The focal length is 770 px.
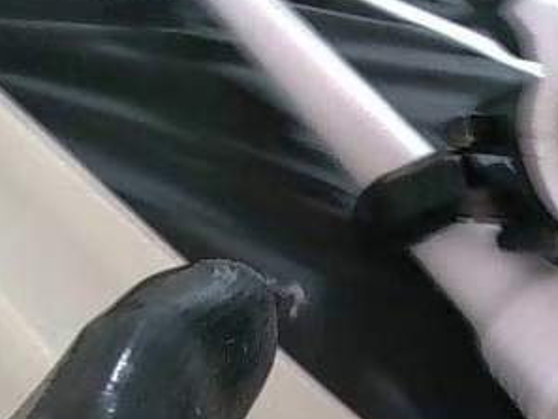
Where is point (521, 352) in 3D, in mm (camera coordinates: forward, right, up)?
(274, 90, -53)

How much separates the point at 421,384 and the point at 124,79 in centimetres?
25.1

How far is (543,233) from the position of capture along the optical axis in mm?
265

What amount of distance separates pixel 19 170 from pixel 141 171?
0.178 ft

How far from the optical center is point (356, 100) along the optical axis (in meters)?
0.352

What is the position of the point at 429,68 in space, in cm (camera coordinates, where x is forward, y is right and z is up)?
(55.0, 10.9, 10.1)

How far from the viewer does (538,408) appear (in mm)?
268

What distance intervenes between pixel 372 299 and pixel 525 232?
79 mm

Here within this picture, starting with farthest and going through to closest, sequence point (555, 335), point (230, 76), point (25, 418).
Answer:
point (230, 76) > point (555, 335) > point (25, 418)

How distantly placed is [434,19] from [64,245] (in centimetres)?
43.3

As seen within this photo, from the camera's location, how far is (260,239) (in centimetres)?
34.7

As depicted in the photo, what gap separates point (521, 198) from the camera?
265mm

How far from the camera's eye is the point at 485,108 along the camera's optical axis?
281mm

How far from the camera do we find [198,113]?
0.428 metres

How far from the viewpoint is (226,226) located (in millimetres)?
351

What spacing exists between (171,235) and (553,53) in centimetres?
17.5

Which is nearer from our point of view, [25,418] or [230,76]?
[25,418]

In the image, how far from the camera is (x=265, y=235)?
350 mm

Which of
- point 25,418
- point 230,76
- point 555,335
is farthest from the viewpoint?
point 230,76

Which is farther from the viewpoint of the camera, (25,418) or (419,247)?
(419,247)

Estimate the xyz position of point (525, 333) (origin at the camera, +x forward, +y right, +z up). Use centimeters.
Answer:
(27.6, 9.2, -4.7)

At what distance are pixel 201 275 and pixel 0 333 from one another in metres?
0.189

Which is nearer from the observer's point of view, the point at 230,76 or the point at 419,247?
the point at 419,247
